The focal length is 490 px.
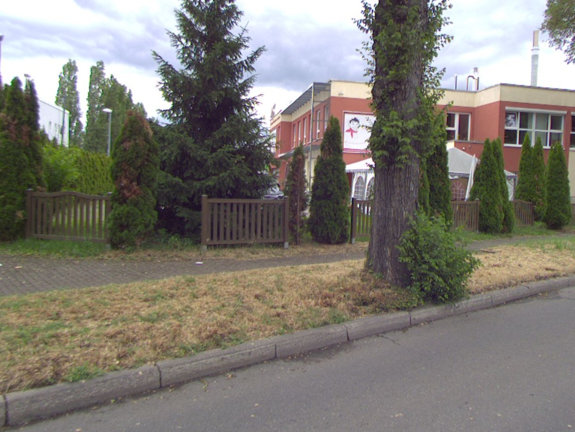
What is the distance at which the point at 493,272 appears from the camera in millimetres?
8010

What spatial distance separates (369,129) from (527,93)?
23277 mm

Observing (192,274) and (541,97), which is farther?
(541,97)

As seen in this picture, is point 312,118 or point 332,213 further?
point 312,118

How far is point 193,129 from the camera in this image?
1190 centimetres

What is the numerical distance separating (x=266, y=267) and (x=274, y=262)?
1303 millimetres

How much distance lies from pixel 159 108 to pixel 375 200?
7760mm

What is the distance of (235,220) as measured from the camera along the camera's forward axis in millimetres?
10378

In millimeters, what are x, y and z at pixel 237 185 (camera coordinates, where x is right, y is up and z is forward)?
(-1171, 705, 11716)

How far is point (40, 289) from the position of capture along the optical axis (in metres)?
6.61

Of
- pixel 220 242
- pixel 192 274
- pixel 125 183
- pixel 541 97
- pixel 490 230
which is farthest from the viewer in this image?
pixel 541 97

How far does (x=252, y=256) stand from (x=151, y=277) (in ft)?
8.95

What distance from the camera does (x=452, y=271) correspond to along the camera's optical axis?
6.37 m

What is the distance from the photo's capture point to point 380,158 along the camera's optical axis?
21.3ft

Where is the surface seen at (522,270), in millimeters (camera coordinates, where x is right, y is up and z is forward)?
(4138, -919, 8513)

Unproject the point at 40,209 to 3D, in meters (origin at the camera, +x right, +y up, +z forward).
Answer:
(-5.15, 0.13, 10.57)

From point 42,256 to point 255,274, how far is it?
4.60 metres

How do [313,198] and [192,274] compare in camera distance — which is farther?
[313,198]

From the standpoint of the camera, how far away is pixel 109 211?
9.83 metres

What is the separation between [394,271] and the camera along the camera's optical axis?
6.50m

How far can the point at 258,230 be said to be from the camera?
1067 cm

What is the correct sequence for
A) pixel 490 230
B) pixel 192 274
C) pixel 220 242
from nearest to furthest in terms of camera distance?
pixel 192 274, pixel 220 242, pixel 490 230

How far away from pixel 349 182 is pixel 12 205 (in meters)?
7.24
